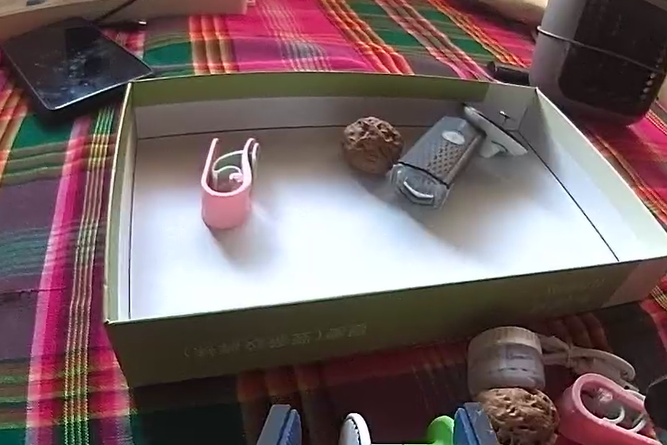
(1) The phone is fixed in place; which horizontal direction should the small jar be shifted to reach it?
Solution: left
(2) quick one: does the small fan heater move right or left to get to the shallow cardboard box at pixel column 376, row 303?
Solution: left
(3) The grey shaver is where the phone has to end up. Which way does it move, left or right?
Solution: right
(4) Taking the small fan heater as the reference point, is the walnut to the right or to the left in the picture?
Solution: left
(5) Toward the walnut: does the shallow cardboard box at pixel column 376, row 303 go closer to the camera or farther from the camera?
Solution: farther
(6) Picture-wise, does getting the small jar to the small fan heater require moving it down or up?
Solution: up
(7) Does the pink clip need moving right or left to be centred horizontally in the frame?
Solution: right
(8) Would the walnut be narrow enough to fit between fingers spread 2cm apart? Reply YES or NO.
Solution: NO
